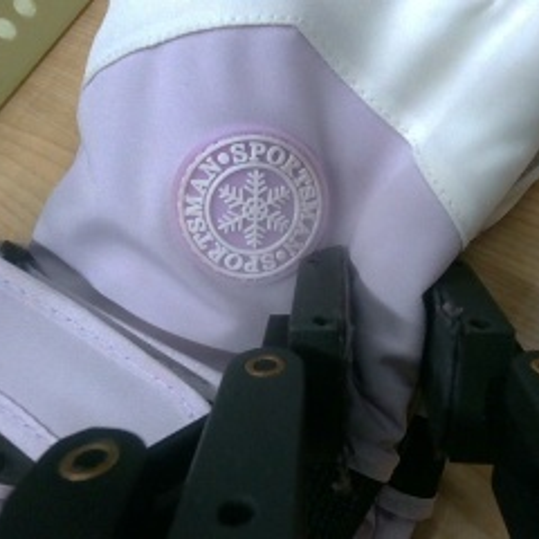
Input: To bring the lilac fabric near (385, 376) to the middle of the view, should the viewport pan left or right?
Output: right
Input: In a 1x2 grid whose cells are indexed by decreasing x, which cell contains the lilac fabric near (385, 376), column 0 or column 1?
Output: column 0
